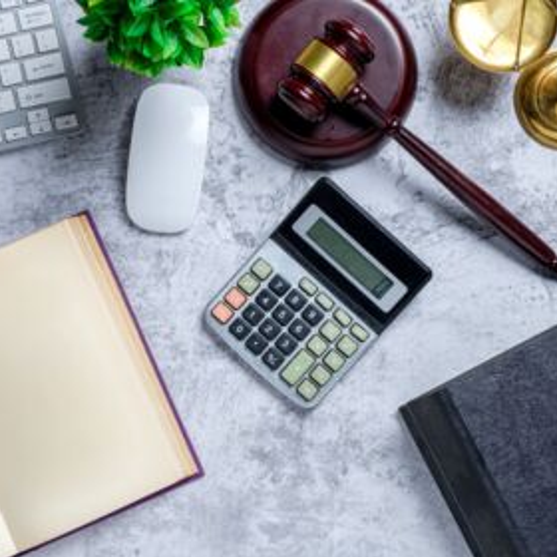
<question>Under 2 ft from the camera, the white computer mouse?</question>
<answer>no</answer>
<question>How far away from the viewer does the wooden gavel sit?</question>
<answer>4.2 ft</answer>
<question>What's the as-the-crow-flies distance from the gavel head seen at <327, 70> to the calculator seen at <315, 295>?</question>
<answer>0.6 ft</answer>
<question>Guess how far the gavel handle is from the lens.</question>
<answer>4.3 ft</answer>
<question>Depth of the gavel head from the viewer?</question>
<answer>4.2 ft</answer>
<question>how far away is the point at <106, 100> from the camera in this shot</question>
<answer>4.4 ft</answer>
